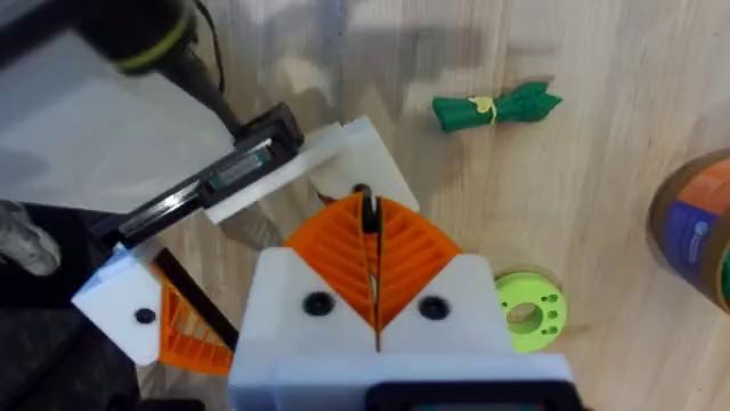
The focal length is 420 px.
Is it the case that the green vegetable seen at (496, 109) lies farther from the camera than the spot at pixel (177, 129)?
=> yes
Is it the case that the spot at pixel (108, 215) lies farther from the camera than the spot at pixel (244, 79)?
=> no
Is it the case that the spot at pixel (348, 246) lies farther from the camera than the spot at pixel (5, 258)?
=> no
